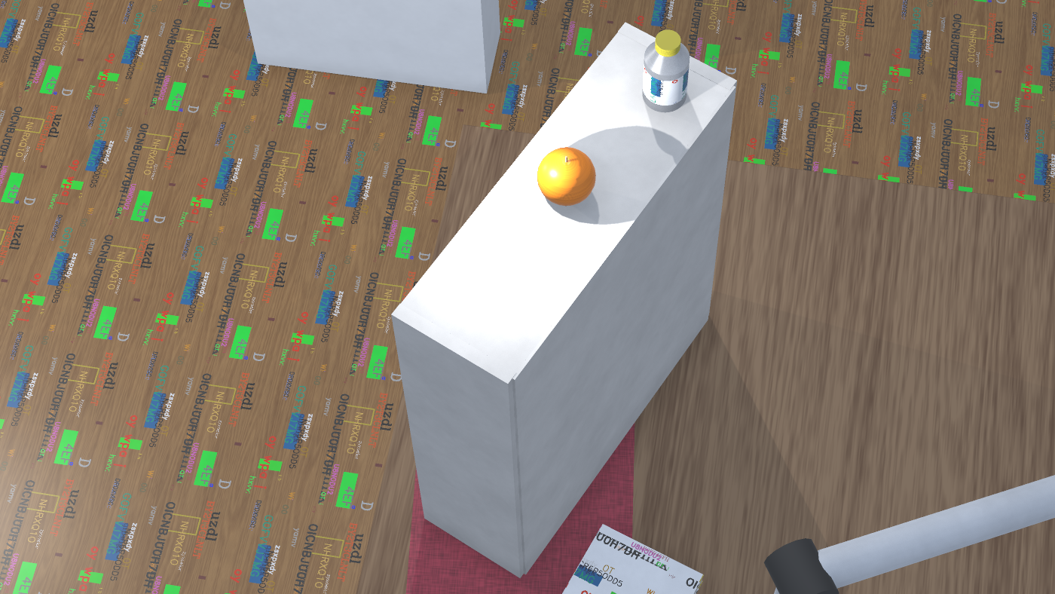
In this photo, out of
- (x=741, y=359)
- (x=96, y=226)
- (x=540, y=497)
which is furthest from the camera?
(x=96, y=226)

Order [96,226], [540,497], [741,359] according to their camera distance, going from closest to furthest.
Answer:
[540,497], [741,359], [96,226]

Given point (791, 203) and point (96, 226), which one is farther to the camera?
point (96, 226)

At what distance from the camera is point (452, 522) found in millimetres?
2796

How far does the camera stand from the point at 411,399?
2516 mm

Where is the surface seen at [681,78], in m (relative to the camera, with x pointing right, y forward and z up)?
(0.184, 2.416, 0.261)

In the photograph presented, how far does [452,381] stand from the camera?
238.5 cm

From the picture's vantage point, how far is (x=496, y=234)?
2.39 metres

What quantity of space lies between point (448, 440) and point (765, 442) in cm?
56.5

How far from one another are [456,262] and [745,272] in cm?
78.7

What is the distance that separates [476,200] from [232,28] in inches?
52.83

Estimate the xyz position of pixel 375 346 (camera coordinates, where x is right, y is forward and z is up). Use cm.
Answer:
(-29.2, 388.8, -9.5)

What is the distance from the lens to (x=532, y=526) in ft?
8.88

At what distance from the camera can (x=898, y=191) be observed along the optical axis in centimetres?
310.6

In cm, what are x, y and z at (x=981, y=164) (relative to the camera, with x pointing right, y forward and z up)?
(91.1, 406.3, 26.5)

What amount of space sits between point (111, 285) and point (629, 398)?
1.50 metres

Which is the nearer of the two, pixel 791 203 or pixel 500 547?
pixel 500 547

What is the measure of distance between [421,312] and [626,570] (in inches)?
24.72

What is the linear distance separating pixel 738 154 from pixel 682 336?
1240mm

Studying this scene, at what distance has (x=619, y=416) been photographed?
2.82 meters

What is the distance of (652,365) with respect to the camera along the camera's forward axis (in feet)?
9.33

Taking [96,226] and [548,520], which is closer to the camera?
[548,520]

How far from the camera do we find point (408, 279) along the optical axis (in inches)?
155.89
